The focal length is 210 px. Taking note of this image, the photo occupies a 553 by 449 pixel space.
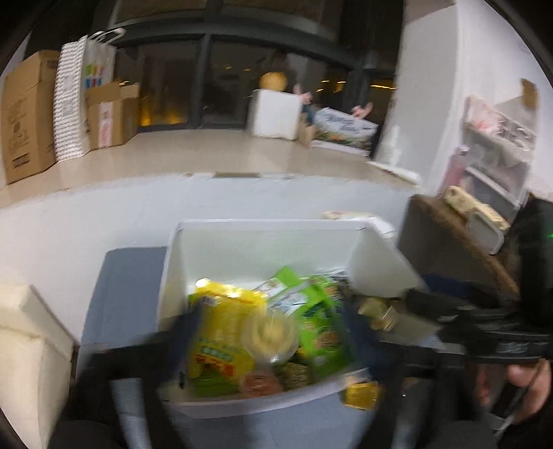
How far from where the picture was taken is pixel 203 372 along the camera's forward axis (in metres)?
0.188

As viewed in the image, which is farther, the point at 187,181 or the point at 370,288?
the point at 187,181

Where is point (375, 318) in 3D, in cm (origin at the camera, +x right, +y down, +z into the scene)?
(14.0, 10.8, 25.1)

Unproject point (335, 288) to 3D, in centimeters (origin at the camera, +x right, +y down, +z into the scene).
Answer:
(9.6, 7.6, 30.9)

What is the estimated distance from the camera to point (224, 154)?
463 mm

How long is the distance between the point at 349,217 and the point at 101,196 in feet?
1.528

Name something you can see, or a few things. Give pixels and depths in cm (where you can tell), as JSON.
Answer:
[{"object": "white box", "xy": [242, 238], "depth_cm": 27.7}, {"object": "yellow packet", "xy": [221, 332], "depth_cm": 21.5}, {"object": "brown board", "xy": [460, 238]}]

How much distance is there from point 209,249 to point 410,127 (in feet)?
2.639

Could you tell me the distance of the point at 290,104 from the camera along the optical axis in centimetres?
63.9

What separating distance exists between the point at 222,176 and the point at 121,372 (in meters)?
0.357

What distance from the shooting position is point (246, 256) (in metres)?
0.295

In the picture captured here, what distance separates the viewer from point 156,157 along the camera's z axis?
40.5cm

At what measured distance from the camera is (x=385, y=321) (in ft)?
0.819

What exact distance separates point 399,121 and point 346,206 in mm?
504

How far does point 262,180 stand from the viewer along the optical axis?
1.297 ft

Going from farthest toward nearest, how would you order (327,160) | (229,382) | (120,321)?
(327,160) > (120,321) > (229,382)

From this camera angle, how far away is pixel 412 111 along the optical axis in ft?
1.839

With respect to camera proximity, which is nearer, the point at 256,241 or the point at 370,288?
the point at 256,241
